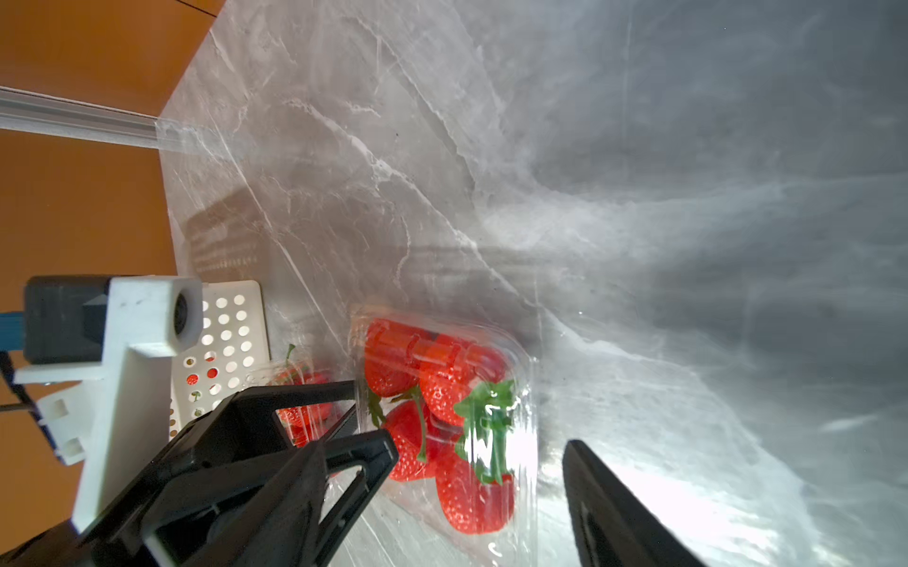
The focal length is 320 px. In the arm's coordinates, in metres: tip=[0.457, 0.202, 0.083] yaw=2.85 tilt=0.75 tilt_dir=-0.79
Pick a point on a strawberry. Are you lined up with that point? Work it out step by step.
Strawberry: pixel (477, 504)
Spot straight below the gripper: (517, 398)
Offset right in the image: about -0.014 m
Offset up in the image: about -0.049 m
Image right, in the arm's axes = (cos(yaw), sin(yaw)) = (cos(2.85), sin(2.85)) = (-0.958, 0.287)
Image up, in the arm's axes = (-sin(yaw), cos(yaw)) = (-0.287, -0.958)
Move = offset right * image right + offset up * image up = -0.014 * (-0.958, 0.287) + (-0.049) * (-0.287, -0.958) = (0.027, 0.043) m
Goal = tip + move = (0.457, 0.202) + (0.027, 0.043) = (0.484, 0.245) m
Length of the move = sqrt(0.027^2 + 0.043^2) = 0.051 m
Lined up (within 0.02 m)? 0.051 >= 0.02, so no
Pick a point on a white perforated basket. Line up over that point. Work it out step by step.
White perforated basket: pixel (213, 367)
Spot straight below the gripper: (517, 398)
Offset right in the image: about -0.297 m
Offset up in the image: about -0.058 m (measured parallel to the ground, though from here the point appears above the landing spot)
Image right, in the arm's axes = (cos(yaw), sin(yaw)) = (cos(2.85), sin(2.85)) = (-0.958, 0.287)
Image up, in the arm's axes = (-sin(yaw), cos(yaw)) = (-0.287, -0.958)
Move = offset right * image right + offset up * image up = -0.297 * (-0.958, 0.287) + (-0.058) * (-0.287, -0.958) = (0.301, -0.030) m
Goal = tip + move = (0.457, 0.202) + (0.301, -0.030) = (0.758, 0.172) m
Length of the move = sqrt(0.301^2 + (-0.030)^2) = 0.302 m
Lined up to begin with (within 0.02 m)? 0.302 >= 0.02, so no
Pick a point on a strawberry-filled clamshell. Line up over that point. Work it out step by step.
Strawberry-filled clamshell: pixel (442, 374)
Spot straight below the gripper: (517, 398)
Offset right in the image: about -0.032 m
Offset up in the image: about 0.004 m
Image right, in the arm's axes = (cos(yaw), sin(yaw)) = (cos(2.85), sin(2.85)) = (-0.958, 0.287)
Image up, in the arm's axes = (-sin(yaw), cos(yaw)) = (-0.287, -0.958)
Move = offset right * image right + offset up * image up = -0.032 * (-0.958, 0.287) + 0.004 * (-0.287, -0.958) = (0.030, -0.013) m
Goal = tip + move = (0.457, 0.202) + (0.030, -0.013) = (0.487, 0.189) m
Length of the move = sqrt(0.030^2 + (-0.013)^2) = 0.033 m
Lined up to begin with (within 0.02 m)? 0.033 >= 0.02, so no
